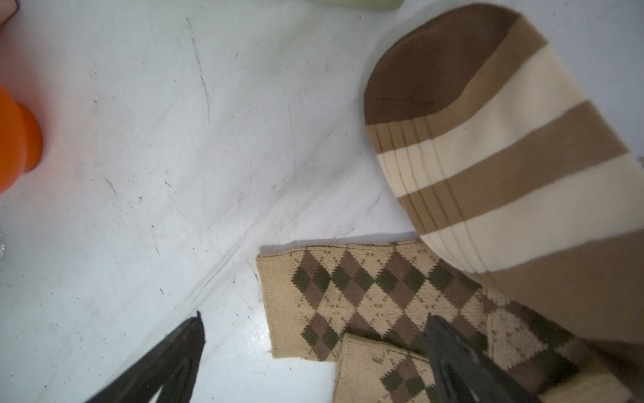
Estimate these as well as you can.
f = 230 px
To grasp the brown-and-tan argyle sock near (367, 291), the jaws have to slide right.
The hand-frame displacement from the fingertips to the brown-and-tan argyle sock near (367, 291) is 3.4 cm right, 2.4 cm down and 4.2 cm forward.
